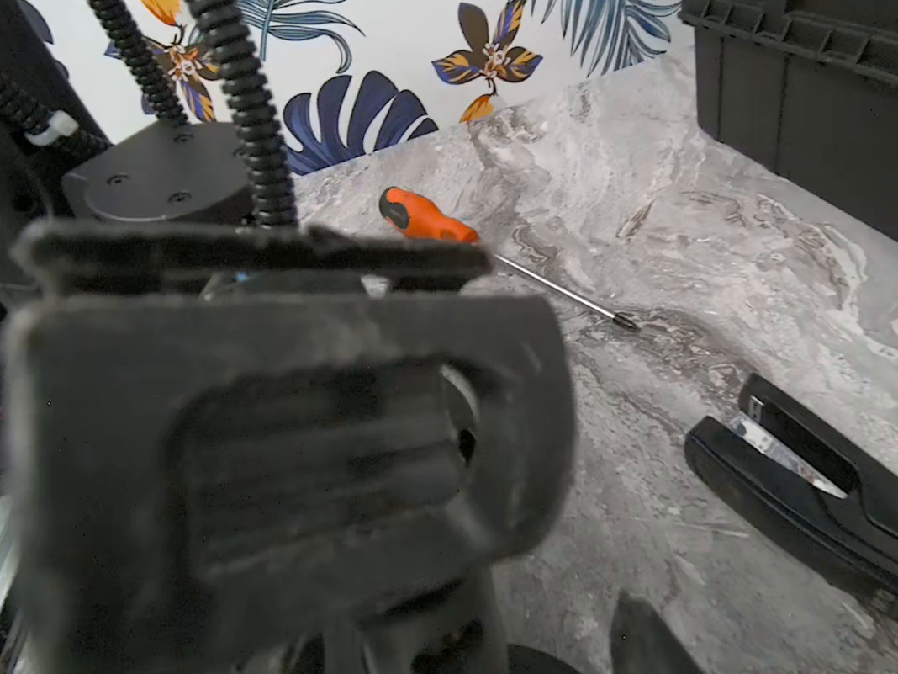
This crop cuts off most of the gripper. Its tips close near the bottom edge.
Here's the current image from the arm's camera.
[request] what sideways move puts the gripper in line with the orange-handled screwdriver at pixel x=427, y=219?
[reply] left 40 mm
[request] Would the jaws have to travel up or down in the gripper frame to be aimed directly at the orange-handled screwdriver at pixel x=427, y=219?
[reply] down
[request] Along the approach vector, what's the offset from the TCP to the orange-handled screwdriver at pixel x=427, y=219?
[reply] approximately 383 mm
